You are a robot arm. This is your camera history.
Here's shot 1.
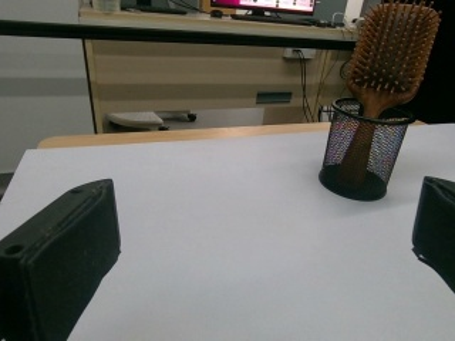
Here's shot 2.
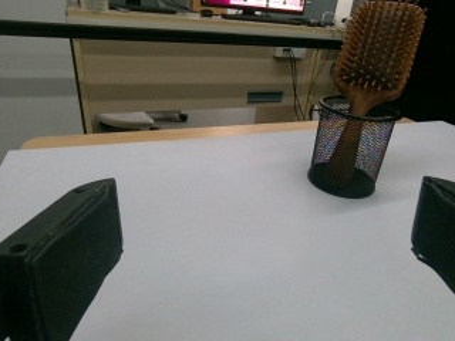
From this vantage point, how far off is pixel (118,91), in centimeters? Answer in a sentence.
Along the camera's viewing axis, pixel (118,91) is 138.4 cm out.
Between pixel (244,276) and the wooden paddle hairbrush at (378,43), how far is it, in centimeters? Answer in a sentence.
distance from the wooden paddle hairbrush at (378,43) to pixel (244,276) is roughly 29.6 cm
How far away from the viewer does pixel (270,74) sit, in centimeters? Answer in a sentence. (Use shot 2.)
The estimated depth of pixel (270,74) from the camera is 159.9 cm.
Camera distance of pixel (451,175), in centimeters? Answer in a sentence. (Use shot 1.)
Looking through the camera, pixel (451,175) is about 43.1 cm away.
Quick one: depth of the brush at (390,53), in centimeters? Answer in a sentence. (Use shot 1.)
From where the picture was taken, the brush at (390,53) is about 34.5 cm away.
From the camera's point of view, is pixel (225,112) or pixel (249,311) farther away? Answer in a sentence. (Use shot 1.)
Between pixel (249,311) and pixel (225,112), the object deeper in the scene is pixel (225,112).
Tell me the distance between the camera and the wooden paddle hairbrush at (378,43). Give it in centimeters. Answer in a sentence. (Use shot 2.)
The depth of the wooden paddle hairbrush at (378,43) is 34.5 cm.
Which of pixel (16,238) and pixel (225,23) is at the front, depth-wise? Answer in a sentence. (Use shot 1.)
Comparing how far pixel (16,238) and pixel (225,23) are from the camera, the nearer is pixel (16,238).
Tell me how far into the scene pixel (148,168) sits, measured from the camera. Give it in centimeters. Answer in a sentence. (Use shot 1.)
The camera sees pixel (148,168) at a depth of 38.7 cm.
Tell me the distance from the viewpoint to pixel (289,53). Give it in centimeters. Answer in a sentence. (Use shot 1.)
The z-distance from the camera to pixel (289,53) is 153.5 cm.
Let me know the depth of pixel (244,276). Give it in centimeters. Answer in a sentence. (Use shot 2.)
The camera sees pixel (244,276) at a depth of 24.0 cm.
